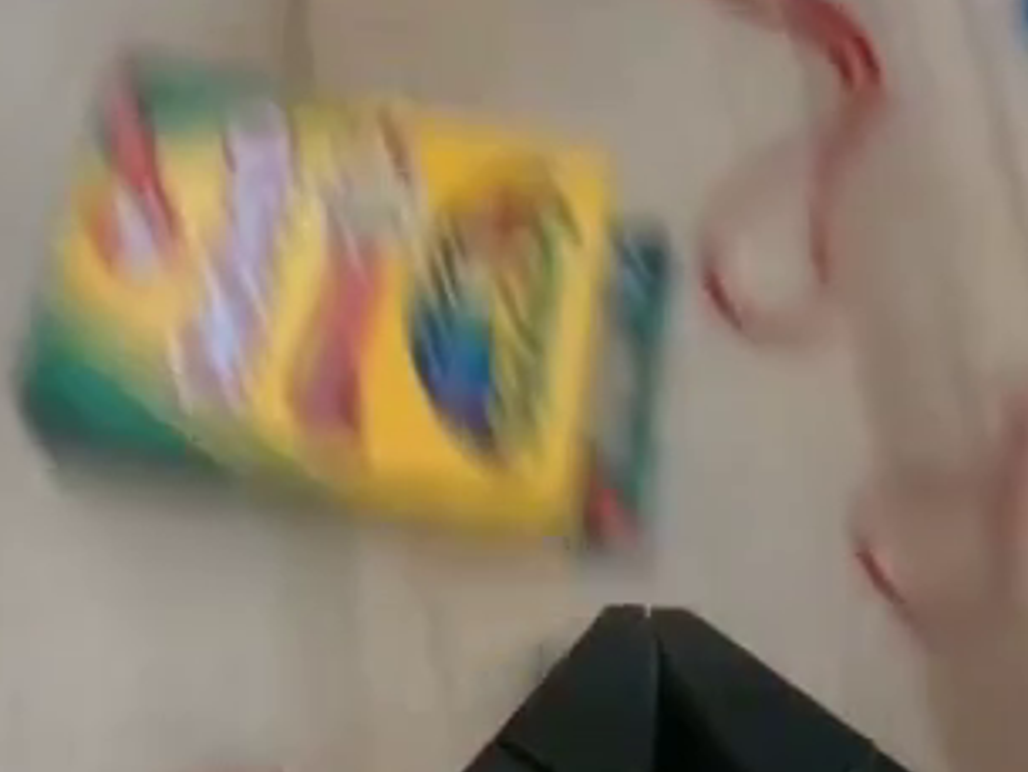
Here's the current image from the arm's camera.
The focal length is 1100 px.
Input: Give your best guess for how wide the yellow-and-green crayon box @ [318, 325] is.
A: 0.097 m
B: 0.033 m
C: 0.019 m
D: 0.057 m
Output: A
Input: what depth is the yellow-and-green crayon box @ [318, 325] at
A: 0.109 m
B: 0.343 m
C: 0.193 m
D: 0.610 m
Output: C
